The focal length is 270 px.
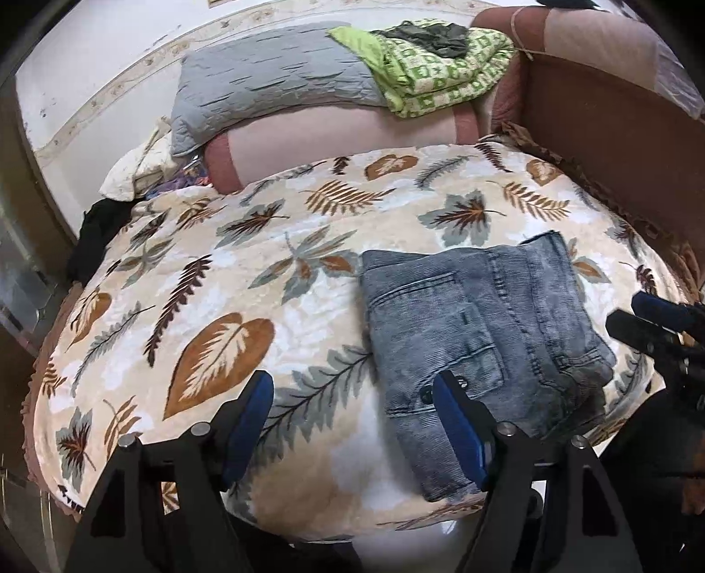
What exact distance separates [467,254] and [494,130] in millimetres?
699

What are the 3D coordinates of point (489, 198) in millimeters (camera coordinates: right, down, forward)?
(249, -165, 438)

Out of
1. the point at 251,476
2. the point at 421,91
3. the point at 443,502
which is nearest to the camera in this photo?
the point at 443,502

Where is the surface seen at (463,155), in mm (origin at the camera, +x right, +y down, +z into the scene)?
(287, -346, 609)

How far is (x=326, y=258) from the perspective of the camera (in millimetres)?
381

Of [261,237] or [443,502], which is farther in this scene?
[261,237]

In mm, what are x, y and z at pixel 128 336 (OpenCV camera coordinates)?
(-356, 72, 319)

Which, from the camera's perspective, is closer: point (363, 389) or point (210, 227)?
point (363, 389)

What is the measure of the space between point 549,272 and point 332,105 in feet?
2.123

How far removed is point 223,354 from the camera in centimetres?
28.1

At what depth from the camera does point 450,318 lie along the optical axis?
0.717ft

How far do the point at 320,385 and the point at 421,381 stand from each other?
3.90 inches

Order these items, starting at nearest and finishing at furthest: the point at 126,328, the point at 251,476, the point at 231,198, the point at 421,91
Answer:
the point at 251,476, the point at 126,328, the point at 421,91, the point at 231,198

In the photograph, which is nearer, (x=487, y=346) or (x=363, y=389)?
(x=487, y=346)

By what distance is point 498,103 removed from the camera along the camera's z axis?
1.993 ft

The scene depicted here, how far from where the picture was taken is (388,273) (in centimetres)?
26.3

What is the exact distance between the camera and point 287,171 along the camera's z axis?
0.662 metres

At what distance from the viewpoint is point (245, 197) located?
1.950ft

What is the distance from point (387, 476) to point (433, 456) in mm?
52

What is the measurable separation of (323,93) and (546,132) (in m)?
0.641

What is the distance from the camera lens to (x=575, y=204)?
1.333 ft

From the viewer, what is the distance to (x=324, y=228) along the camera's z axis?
1.426ft

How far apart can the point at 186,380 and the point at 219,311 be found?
0.356 feet
